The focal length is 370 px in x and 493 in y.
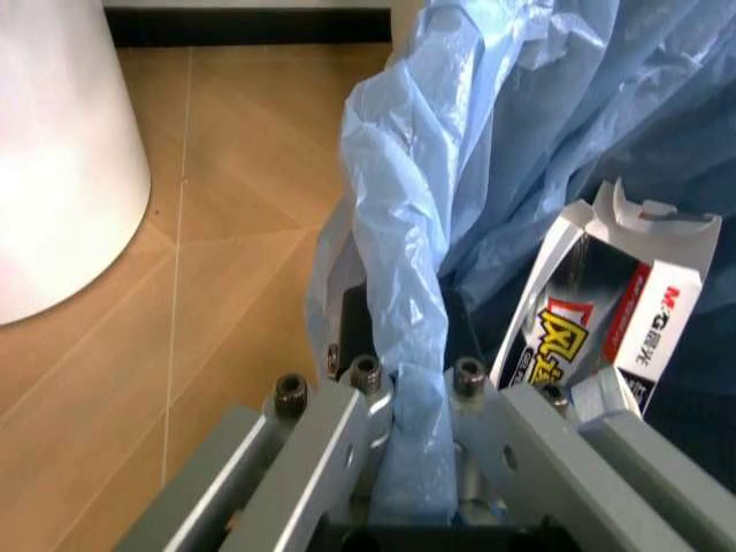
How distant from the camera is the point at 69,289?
49.1 centimetres

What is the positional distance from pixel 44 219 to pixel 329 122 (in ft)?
1.557

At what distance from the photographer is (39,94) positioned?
1.232ft

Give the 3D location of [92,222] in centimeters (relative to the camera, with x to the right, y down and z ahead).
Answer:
(-35.5, -5.2, 48.1)

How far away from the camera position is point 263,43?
2.772 ft

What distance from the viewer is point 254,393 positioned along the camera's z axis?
1.561 feet

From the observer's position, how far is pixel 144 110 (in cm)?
69.8

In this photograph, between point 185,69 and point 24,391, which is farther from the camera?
point 185,69

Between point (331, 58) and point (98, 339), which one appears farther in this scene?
point (331, 58)

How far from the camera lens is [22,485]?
40.0 centimetres

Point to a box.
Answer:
(598,328)

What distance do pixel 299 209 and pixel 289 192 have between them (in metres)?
0.035

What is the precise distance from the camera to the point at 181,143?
26.33 inches

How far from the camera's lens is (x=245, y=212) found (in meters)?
0.612

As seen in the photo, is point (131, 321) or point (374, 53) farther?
point (374, 53)

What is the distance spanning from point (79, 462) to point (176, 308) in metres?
0.171

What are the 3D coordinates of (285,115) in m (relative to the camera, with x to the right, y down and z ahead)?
(-0.157, -0.239, 0.740)

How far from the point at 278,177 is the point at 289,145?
69mm
